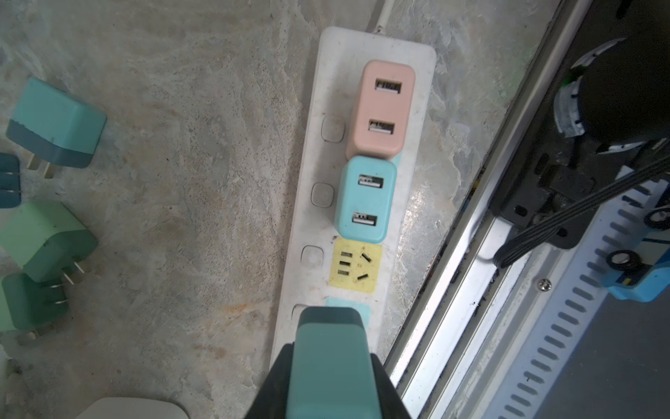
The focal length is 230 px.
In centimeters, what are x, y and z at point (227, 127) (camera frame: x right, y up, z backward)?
(-7.8, 7.2, -18.9)

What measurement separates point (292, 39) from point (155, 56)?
10.9cm

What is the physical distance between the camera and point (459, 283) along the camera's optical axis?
0.654ft

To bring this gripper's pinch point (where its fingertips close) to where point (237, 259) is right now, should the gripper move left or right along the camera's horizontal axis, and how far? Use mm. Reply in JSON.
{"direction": "left", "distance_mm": 73}

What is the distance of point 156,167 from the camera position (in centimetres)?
19.4

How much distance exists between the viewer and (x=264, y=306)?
0.20 meters

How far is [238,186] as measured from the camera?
194 mm

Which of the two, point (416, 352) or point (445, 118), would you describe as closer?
point (445, 118)

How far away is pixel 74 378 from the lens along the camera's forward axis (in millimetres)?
214

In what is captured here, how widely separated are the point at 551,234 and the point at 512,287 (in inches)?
1.98

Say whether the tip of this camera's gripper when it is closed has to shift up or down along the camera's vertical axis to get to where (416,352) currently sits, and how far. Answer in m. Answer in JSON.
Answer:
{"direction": "down", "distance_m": 0.058}

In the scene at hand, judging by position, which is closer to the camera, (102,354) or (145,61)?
(145,61)

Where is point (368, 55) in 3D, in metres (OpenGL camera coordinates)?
(0.029, 0.103, -0.153)

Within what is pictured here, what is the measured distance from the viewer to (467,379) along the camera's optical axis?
0.20 meters

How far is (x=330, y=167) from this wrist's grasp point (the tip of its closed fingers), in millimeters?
110

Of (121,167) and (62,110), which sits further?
(121,167)

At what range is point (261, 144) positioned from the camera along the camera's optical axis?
0.19 metres

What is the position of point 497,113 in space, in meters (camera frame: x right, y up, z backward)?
(0.138, 0.081, -0.186)

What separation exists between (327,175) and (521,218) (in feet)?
0.51

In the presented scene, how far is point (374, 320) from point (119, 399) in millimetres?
235

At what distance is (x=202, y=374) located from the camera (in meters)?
0.21

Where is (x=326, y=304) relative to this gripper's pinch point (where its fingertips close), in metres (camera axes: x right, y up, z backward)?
(0.002, -0.005, -0.078)

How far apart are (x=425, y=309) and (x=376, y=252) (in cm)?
7.9

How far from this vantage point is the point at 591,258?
0.622 ft

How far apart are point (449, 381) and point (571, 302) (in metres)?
0.12
